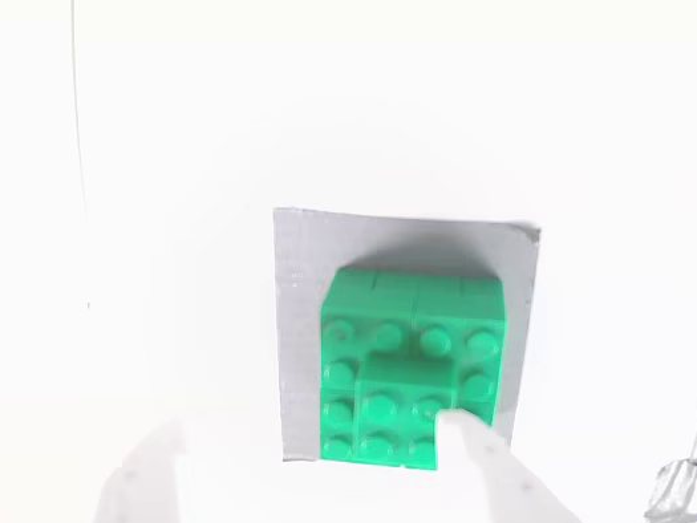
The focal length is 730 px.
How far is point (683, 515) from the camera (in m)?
0.156
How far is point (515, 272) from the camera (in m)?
0.138
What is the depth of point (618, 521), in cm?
16.0
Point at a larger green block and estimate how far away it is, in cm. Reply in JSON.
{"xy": [412, 341], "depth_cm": 12.3}
